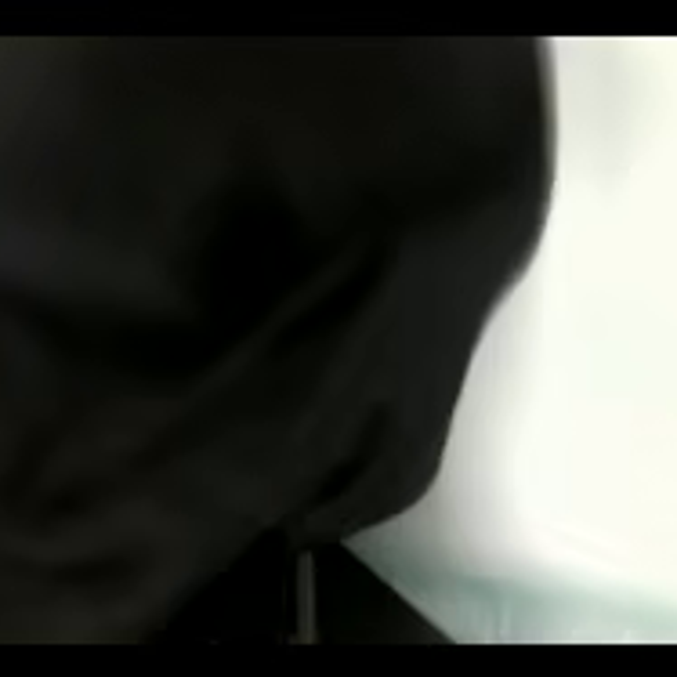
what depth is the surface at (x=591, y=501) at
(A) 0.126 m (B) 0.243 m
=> (B)
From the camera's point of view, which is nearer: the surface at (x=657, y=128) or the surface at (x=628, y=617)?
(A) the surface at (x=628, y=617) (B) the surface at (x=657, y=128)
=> (B)
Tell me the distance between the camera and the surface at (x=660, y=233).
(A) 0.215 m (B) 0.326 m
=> (A)
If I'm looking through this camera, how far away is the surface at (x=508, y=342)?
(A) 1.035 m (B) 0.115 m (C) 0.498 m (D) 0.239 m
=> (D)
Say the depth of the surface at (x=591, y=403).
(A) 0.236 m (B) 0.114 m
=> (A)
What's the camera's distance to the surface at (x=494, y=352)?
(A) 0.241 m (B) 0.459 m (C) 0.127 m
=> (A)
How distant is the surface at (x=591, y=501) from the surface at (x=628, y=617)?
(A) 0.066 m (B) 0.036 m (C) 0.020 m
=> (B)
